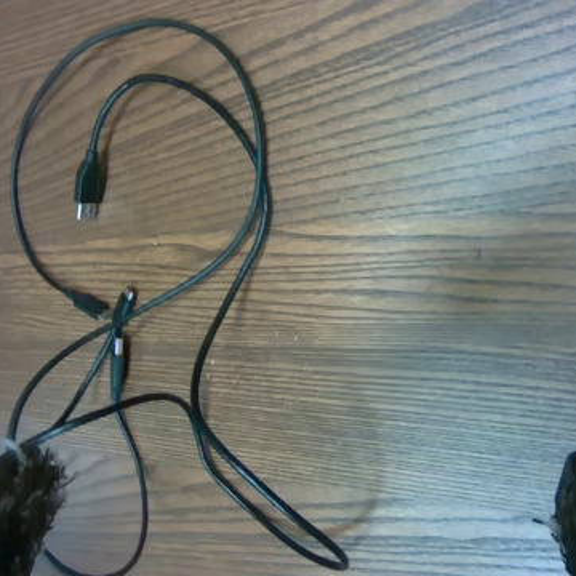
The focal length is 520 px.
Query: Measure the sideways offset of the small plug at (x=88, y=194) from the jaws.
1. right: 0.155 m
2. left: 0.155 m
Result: 2
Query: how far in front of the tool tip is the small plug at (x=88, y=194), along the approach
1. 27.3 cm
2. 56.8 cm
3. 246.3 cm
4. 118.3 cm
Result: 1
